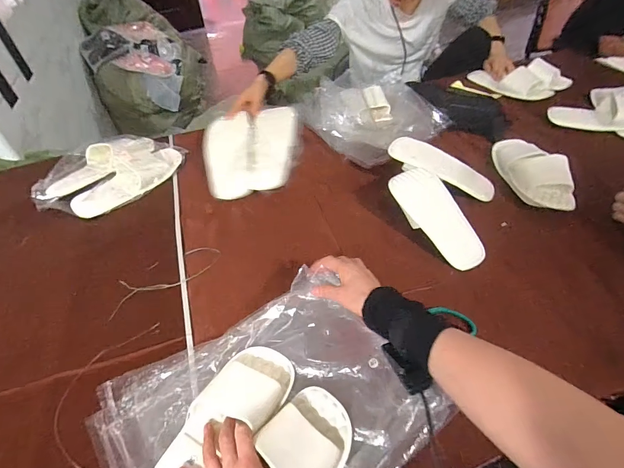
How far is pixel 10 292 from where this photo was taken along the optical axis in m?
0.618

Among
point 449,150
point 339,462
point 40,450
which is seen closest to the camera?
point 339,462

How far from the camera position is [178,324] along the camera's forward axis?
573mm

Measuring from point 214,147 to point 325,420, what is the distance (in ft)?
2.129

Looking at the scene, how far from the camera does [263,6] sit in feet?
7.765

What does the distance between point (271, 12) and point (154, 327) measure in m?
2.482

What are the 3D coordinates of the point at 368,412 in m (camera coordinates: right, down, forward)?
(0.074, 0.234, 0.454)

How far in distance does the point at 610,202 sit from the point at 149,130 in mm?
2395

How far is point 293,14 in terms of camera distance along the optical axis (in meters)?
2.507

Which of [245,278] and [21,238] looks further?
[21,238]

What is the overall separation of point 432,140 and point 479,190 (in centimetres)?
22.3

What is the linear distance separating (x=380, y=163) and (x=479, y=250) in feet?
1.047

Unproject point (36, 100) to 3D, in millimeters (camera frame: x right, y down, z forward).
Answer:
(-1157, -561, 1448)

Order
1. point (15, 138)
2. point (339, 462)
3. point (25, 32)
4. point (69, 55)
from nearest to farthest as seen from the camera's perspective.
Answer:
point (339, 462), point (15, 138), point (25, 32), point (69, 55)

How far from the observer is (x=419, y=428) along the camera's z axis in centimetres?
43.6

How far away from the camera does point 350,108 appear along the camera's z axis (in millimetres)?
962

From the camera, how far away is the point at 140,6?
2278mm

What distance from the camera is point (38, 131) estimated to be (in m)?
1.355

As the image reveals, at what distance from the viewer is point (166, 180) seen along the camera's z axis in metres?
0.845

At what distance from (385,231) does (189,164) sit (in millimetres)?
529

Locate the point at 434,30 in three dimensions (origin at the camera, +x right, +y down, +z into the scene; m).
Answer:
(0.447, -0.745, 1.263)

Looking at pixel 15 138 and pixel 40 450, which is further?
pixel 15 138

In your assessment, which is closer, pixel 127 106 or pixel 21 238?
pixel 21 238
